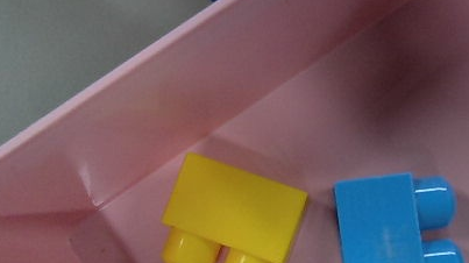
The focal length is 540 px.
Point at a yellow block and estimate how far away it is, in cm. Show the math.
Pixel: (240, 210)
Edge pixels: (168, 205), (288, 248)
Size in pixels = √((288 - 168)² + (248 - 205)²) = 127 px
Actual size ≈ 6.2 cm
Distance from the camera = focal length × actual size / size in pixels = 540 × 6.2 / 127 = 26.4 cm
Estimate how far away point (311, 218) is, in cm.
29.3
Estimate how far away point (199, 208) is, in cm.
26.2
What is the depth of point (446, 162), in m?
0.293
